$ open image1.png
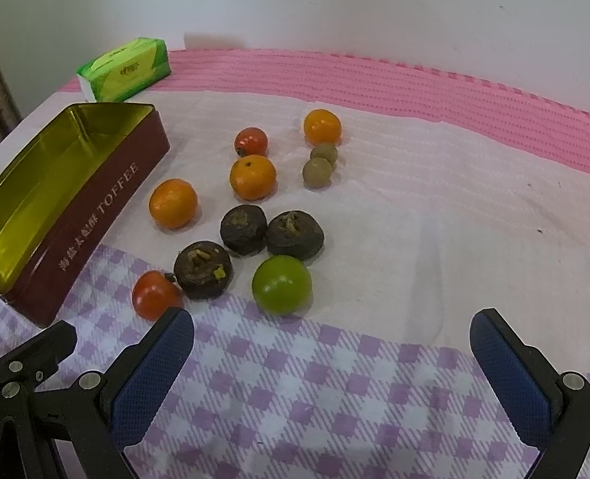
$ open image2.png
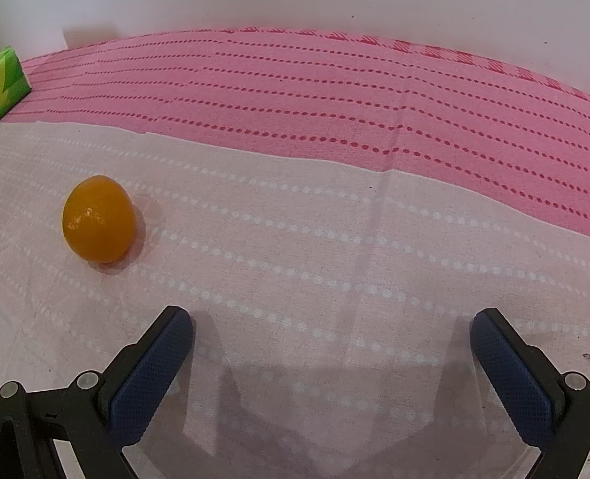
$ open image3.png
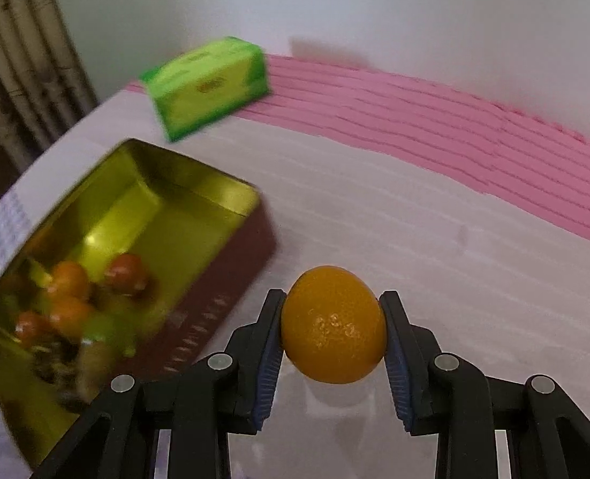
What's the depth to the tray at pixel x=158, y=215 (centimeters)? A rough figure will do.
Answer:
Maybe 26 centimetres.
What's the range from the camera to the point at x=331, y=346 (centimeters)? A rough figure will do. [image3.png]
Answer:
Around 10 centimetres.
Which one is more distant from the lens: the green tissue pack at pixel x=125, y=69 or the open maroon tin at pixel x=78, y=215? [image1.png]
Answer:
the green tissue pack
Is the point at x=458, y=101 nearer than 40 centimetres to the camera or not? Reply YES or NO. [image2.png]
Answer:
YES
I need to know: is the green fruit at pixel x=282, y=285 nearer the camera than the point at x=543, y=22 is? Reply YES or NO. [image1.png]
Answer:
YES
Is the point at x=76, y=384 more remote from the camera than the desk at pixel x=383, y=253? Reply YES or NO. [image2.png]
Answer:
NO
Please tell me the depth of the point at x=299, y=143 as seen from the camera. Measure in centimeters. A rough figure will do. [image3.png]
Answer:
The depth is 29 centimetres.
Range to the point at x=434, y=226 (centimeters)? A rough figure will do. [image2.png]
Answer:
13 centimetres, roughly.
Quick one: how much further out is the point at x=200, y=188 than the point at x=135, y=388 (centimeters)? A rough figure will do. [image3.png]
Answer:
By about 18 centimetres.
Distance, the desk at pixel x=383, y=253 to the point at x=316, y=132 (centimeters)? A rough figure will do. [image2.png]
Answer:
8 centimetres or so.
